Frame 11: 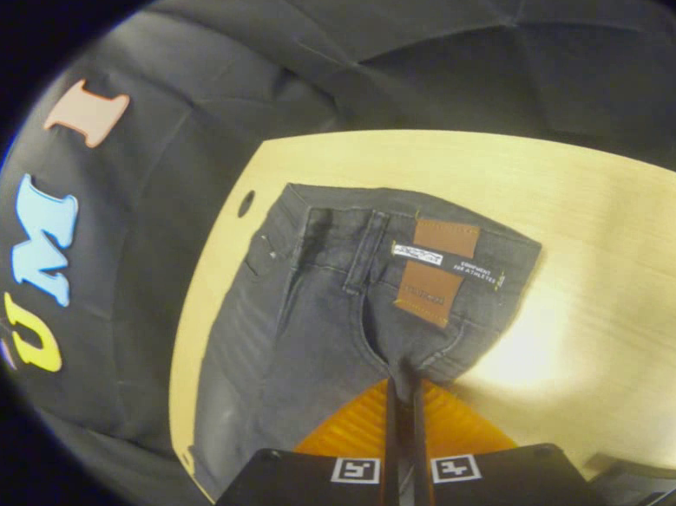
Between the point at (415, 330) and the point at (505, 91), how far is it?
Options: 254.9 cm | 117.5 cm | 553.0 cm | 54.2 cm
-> 54.2 cm
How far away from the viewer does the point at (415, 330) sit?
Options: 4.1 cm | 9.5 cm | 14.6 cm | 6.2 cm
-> 14.6 cm
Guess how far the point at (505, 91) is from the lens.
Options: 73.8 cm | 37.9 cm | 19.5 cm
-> 37.9 cm
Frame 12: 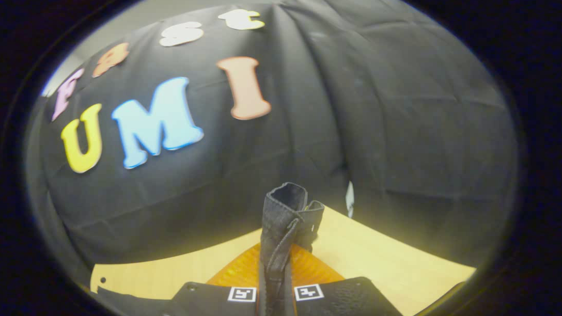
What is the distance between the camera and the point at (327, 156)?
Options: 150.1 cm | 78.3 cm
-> 78.3 cm
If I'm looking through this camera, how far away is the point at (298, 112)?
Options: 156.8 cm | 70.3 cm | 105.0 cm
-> 70.3 cm
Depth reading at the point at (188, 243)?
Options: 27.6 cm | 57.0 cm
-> 57.0 cm
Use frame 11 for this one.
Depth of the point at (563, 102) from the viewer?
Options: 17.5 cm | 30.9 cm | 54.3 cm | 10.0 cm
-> 30.9 cm
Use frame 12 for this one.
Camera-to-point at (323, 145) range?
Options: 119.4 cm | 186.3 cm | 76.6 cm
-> 76.6 cm
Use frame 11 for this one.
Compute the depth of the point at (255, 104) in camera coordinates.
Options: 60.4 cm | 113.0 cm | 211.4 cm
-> 60.4 cm
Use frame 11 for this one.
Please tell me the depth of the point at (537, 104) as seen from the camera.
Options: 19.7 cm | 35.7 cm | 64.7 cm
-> 35.7 cm
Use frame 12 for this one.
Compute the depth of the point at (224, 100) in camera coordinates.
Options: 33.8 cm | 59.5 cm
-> 59.5 cm
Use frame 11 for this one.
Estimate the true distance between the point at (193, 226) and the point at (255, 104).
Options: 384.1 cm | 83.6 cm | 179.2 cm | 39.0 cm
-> 39.0 cm
